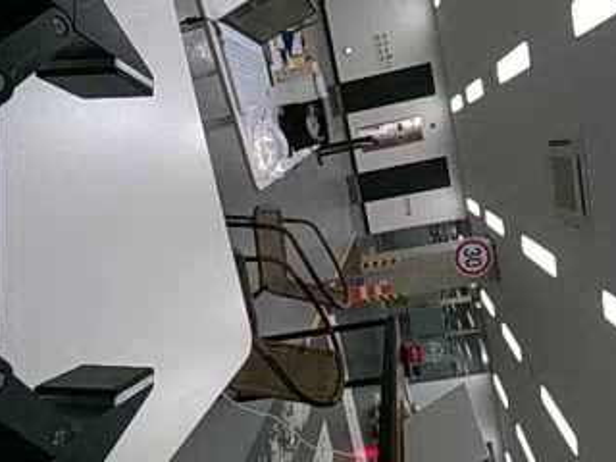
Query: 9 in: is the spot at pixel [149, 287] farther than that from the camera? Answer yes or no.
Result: yes
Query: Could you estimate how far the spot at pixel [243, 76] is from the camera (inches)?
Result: approx. 47.4 in
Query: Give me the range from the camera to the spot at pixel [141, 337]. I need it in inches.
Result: approx. 17.8 in
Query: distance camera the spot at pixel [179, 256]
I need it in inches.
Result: approx. 21.5 in
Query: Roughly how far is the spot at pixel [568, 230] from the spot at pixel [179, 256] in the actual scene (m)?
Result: approx. 4.486 m
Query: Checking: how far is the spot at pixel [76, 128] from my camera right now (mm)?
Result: approx. 414 mm
